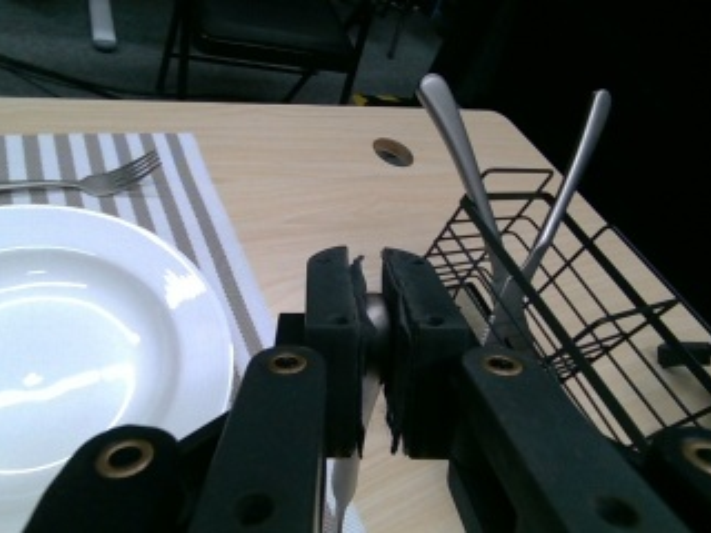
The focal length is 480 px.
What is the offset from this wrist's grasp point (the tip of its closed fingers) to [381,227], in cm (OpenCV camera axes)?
(2.1, -4.4, 33.9)

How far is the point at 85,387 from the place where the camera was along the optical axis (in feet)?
0.87

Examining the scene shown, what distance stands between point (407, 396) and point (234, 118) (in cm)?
45.5

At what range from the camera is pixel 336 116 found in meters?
0.55

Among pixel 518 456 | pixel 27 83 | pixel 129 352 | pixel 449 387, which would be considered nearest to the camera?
pixel 518 456

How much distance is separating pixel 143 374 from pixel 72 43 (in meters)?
1.70

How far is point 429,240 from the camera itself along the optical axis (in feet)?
1.53

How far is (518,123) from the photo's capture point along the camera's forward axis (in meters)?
1.60

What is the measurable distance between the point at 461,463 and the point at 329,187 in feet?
1.32

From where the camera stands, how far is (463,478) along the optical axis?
75mm

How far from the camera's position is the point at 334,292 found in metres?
0.09

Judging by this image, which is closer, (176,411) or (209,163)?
(176,411)

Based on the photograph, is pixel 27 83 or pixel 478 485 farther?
pixel 27 83

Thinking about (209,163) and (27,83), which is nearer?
(209,163)

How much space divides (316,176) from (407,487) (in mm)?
289

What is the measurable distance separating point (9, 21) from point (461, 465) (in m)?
2.00

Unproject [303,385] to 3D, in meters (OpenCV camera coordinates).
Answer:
(-0.007, 0.016, 0.066)

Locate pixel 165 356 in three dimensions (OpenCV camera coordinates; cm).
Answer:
(-11.3, 5.3, 28.0)

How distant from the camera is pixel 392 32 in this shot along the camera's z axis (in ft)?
7.81

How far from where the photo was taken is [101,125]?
1.350ft

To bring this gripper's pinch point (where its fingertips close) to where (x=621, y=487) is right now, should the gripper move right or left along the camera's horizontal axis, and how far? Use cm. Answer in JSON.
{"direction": "right", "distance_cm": 2.5}

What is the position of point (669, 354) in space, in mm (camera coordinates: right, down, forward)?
(288, 81, 457)

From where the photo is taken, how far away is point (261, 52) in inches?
42.89

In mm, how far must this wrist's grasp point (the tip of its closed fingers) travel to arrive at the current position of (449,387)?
38

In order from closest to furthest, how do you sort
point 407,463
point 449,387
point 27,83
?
point 449,387
point 407,463
point 27,83

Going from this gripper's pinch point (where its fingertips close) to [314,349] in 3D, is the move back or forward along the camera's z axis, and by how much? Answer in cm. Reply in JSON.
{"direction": "back", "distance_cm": 3.6}

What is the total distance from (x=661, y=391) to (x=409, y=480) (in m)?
0.27
